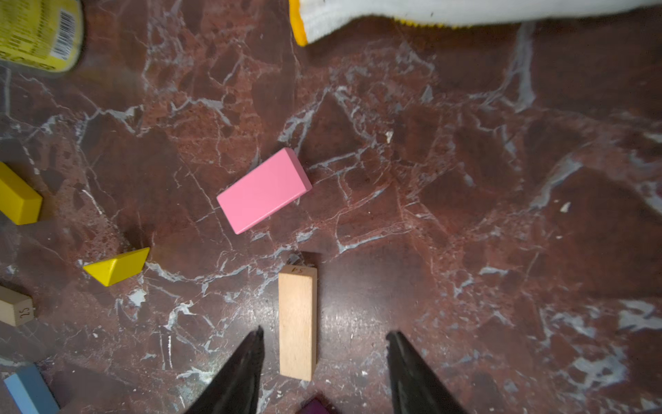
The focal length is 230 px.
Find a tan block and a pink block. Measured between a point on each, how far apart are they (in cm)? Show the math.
Tan block: at (297, 278), depth ≈ 15.8 cm
Pink block: at (277, 183), depth ≈ 15.0 cm
Offset in the image plane ≈ 6.1 cm
Depth offset = 15.8 - 15.0 = 0.8 cm
Total distance = √(offset in the image plane² + depth offset²) = √(6.1² + 0.8²) = 6.2 cm
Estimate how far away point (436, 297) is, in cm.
15.2
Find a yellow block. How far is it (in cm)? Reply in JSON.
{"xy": [122, 266], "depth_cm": 18.5}
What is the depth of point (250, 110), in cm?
16.3
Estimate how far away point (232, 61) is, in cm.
16.0
